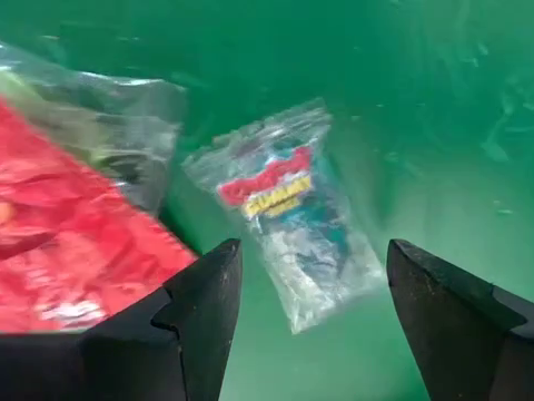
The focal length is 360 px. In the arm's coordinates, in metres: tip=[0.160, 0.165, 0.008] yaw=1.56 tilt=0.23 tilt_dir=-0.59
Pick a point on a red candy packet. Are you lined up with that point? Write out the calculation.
Red candy packet: at (52, 255)
Where the gripper would land: (325, 243)
Offset right in the image ≈ -0.078 m
Offset up in the image ≈ 0.003 m
Image right, in the arm's axes = (cos(yaw), sin(yaw)) = (cos(1.56), sin(1.56)) = (0.011, 1.000)
Image up, in the arm's axes = (-sin(yaw), cos(yaw)) = (-1.000, 0.011)
Move = offset right × image right + offset up × image up = -0.078 × (0.011, 1.000) + 0.003 × (-1.000, 0.011) = (-0.004, -0.078) m
New position = tip + move = (0.160, 0.165) + (-0.004, -0.078) = (0.156, 0.087) m
Distance to move = √((-0.004)² + (-0.078)²) = 0.078 m
Lined up (within 0.02 m)? 0.078 ≥ 0.02, so no
